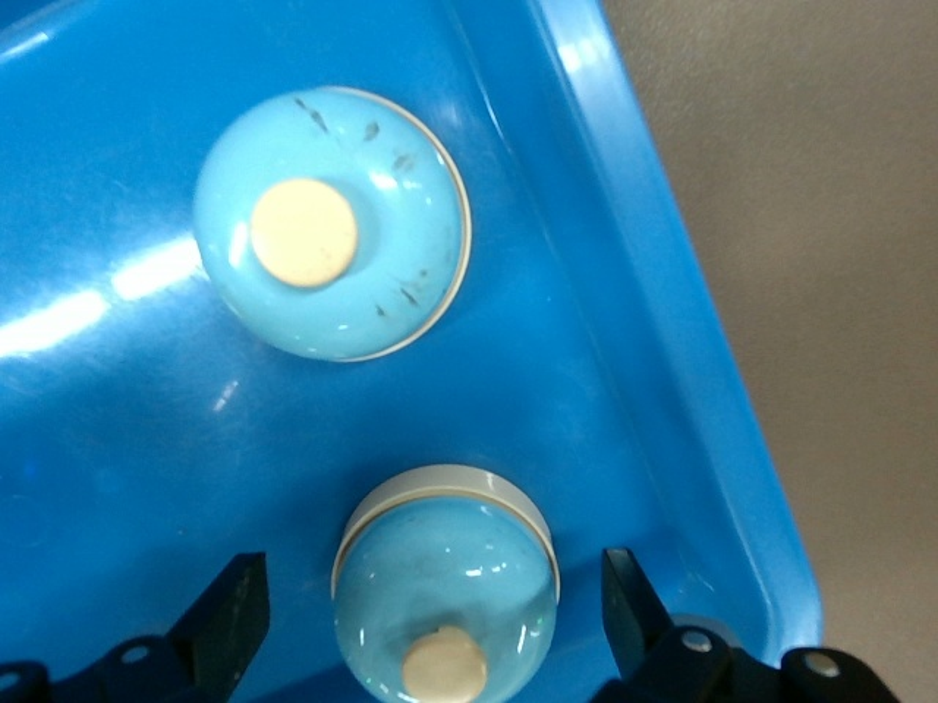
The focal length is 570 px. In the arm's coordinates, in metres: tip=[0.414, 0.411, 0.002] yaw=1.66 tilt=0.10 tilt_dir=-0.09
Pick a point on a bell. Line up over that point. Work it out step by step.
Bell: at (443, 579)
Spot straight below the gripper: (434, 560)
Gap right in the picture ≈ 0.004 m
Gap up in the picture ≈ 0.013 m, ignoring height (the point only appears below the landing spot because of the viewpoint)
Picture right, in the arm's axes = (cos(yaw), sin(yaw)) = (cos(1.66), sin(1.66)) = (-0.089, 0.996)
Picture up, in the arm's axes = (-sin(yaw), cos(yaw)) = (-0.996, -0.089)
Move = gap right × picture right + gap up × picture up = 0.004 × (-0.089, 0.996) + 0.013 × (-0.996, -0.089) = (-0.013, 0.003) m
Target = tip + move = (0.414, 0.411) + (-0.013, 0.003) = (0.401, 0.414) m
Length of the move = √((-0.013)² + 0.003²) = 0.013 m
Lined up before moving (within 0.02 m)? 0.013 < 0.02, so yes
